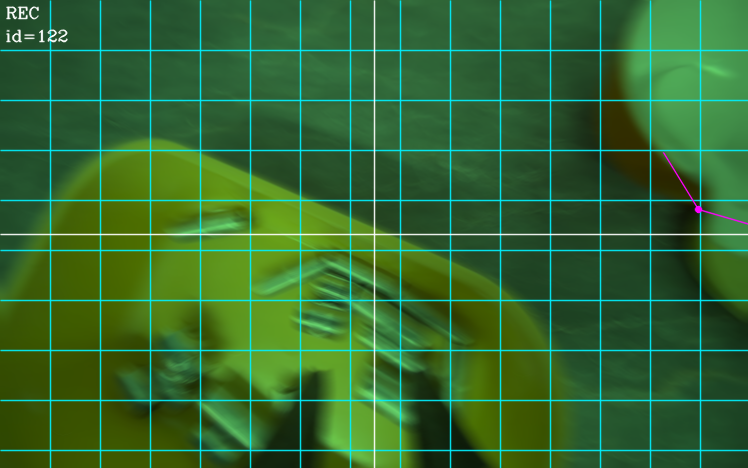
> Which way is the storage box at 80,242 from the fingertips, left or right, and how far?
6.1 inches left
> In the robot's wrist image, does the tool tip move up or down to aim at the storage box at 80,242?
up
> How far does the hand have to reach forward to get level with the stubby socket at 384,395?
1.1 inches
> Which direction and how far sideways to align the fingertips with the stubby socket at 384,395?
0.4 inches right
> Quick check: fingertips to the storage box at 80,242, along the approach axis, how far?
2.3 inches
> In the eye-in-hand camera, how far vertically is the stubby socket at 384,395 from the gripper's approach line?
2.0 inches down
